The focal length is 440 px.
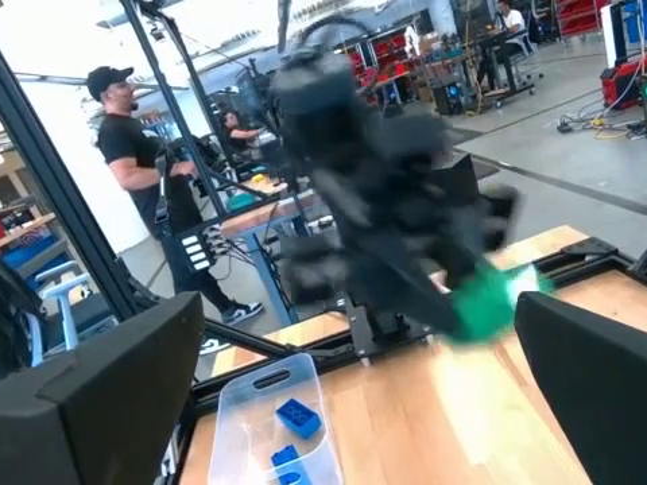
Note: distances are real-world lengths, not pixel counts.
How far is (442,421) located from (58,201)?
0.58 m

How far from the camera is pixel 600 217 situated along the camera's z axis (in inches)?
95.52

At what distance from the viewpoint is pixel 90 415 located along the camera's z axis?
0.209 ft

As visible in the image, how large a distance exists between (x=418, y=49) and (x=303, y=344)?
16.717ft

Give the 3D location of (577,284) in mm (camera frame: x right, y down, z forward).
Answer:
(391, 65, 669)

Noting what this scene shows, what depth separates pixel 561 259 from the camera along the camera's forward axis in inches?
28.01

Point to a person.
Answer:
(135, 148)

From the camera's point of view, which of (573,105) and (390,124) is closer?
(390,124)

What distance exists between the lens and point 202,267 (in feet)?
6.62

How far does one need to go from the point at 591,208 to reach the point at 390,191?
2727 mm

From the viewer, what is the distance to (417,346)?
67.8 centimetres

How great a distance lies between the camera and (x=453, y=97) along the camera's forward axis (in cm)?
540.4

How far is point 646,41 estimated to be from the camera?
3.72 meters

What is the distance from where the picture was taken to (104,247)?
0.62m

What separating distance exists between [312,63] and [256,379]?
0.47m

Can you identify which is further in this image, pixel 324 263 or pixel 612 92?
pixel 612 92

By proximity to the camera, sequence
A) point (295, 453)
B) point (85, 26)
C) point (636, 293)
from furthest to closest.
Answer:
1. point (85, 26)
2. point (636, 293)
3. point (295, 453)

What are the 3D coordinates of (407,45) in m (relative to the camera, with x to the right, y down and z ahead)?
(0.989, -2.314, 5.076)
